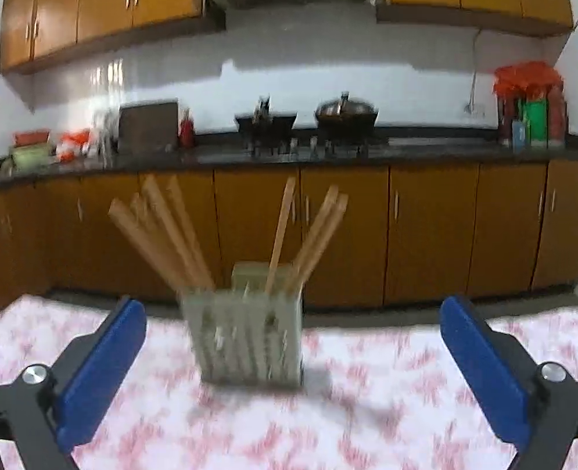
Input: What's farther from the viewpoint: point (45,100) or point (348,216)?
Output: point (45,100)
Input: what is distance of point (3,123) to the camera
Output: about 1.84 m
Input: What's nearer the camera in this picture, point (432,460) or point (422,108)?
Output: point (432,460)
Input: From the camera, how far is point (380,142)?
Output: about 1.82 m
